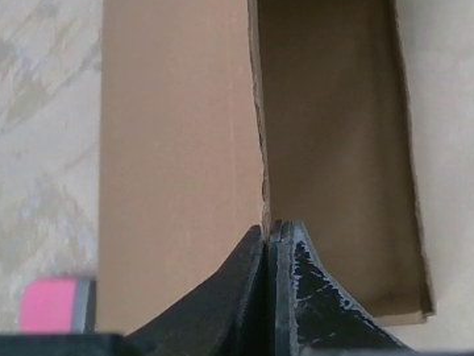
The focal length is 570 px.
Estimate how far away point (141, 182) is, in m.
0.269
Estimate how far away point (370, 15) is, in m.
0.394
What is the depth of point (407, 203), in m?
0.361
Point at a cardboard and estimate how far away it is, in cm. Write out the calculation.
Location: (278, 63)
Edge pixels: (103, 75), (401, 65)
Span in the image = √((401 - 103)² + (75 - 65)²) = 298 px
Physical span ≈ 19.2 cm
Distance from the camera = focal length · physical span / span in the image = 570 · 19.2 / 298 = 36.7 cm
